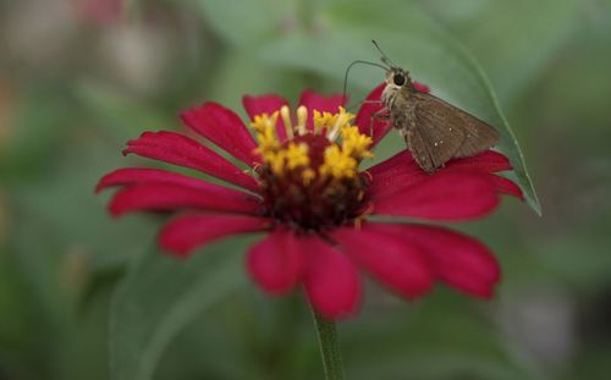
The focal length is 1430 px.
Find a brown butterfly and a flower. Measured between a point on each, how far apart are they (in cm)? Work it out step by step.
Brown butterfly: at (430, 122), depth ≈ 19.0 cm
Flower: at (318, 199), depth ≈ 18.7 cm
Offset in the image plane ≈ 1.8 cm
Depth offset = 19.0 - 18.7 = 0.3 cm
Straight-line distance = √(offset in the image plane² + depth offset²) = √(1.8² + 0.3²) = 1.8 cm
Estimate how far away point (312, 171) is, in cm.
18.9
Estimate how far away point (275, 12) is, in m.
0.238
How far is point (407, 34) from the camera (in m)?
0.219
